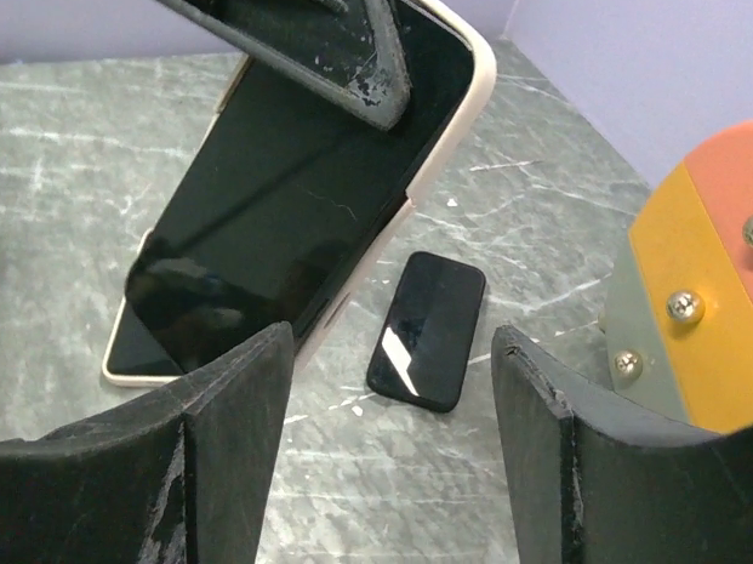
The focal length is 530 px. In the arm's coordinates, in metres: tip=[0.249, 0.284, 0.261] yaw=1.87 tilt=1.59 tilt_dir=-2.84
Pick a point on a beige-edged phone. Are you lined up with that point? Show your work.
Beige-edged phone: at (434, 18)
Where the gripper would land if lowered vertically: (337, 553)
Gap right in the picture: about 0.001 m
Gap up in the picture: about 0.069 m
Picture right, in the arm's axes = (cos(yaw), sin(yaw)) = (cos(1.87), sin(1.87)) = (-0.295, 0.956)
Picture up, in the arm's axes = (-sin(yaw), cos(yaw)) = (-0.956, -0.295)
Move = gap right * picture right + gap up * picture up = 0.001 * (-0.295, 0.956) + 0.069 * (-0.956, -0.295) = (-0.066, -0.019) m
New position = tip + move = (0.249, 0.284) + (-0.066, -0.019) = (0.183, 0.265) m
Distance to move = sqrt((-0.066)^2 + (-0.019)^2) = 0.069 m
Lined up (within 0.02 m)? 0.069 >= 0.02, so no
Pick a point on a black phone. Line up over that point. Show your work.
Black phone: at (423, 348)
Where the gripper would land if lowered vertically: (337, 553)
Gap right in the picture: about 0.056 m
Gap up in the picture: about 0.152 m
Picture right, in the arm's axes = (cos(yaw), sin(yaw)) = (cos(1.87), sin(1.87)) = (-0.295, 0.956)
Picture up, in the arm's axes = (-sin(yaw), cos(yaw)) = (-0.956, -0.295)
Move = gap right * picture right + gap up * picture up = 0.056 * (-0.295, 0.956) + 0.152 * (-0.956, -0.295) = (-0.162, 0.009) m
New position = tip + move = (0.249, 0.284) + (-0.162, 0.009) = (0.087, 0.293) m
Distance to move = sqrt((-0.162)^2 + 0.009^2) = 0.162 m
Lined up before the move (within 0.02 m)? 0.162 >= 0.02, so no
